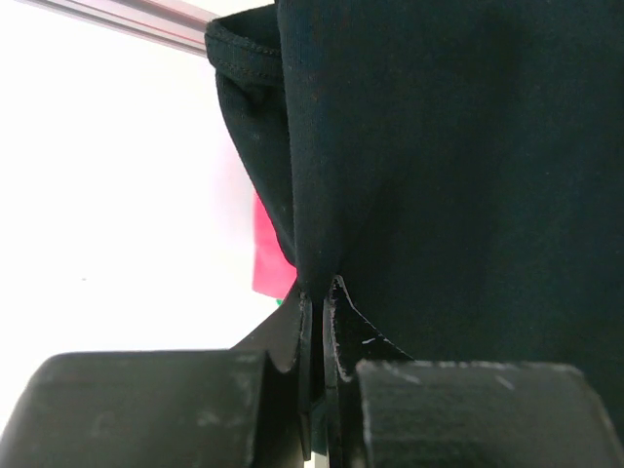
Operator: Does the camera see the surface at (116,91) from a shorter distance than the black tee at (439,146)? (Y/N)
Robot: N.
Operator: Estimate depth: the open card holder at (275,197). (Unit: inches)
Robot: Not in this picture.
